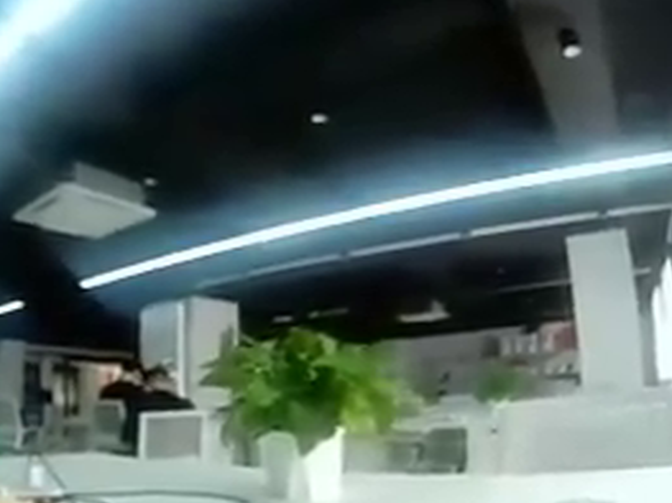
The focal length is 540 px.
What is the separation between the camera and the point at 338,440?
0.961 metres

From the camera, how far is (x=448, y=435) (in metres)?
3.162

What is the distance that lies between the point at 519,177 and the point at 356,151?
1.227 m

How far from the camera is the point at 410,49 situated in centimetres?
274.7

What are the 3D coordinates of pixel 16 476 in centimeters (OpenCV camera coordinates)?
(-70.7, 47.9, 97.1)

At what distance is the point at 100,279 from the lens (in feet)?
16.048

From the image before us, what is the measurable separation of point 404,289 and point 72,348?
357.3 cm

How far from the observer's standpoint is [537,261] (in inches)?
214.02

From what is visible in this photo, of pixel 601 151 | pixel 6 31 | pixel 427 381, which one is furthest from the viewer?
pixel 427 381

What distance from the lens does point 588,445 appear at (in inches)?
42.22

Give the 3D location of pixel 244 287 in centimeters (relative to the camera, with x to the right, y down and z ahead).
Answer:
(-97.9, 37.6, 573.0)

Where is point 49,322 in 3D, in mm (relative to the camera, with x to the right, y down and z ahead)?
(-2987, 681, 5077)

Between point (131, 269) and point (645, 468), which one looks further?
point (131, 269)

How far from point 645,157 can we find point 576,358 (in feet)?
7.703

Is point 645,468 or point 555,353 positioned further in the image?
point 555,353

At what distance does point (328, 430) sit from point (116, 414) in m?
2.726

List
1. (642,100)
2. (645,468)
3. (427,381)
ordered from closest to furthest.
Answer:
(645,468), (642,100), (427,381)

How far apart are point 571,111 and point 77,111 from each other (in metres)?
3.033

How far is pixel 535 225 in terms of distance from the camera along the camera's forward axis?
15.890 ft

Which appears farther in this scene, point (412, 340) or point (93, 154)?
point (412, 340)

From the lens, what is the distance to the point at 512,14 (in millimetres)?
2464

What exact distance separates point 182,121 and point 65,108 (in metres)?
0.731

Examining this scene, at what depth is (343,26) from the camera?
258.3cm
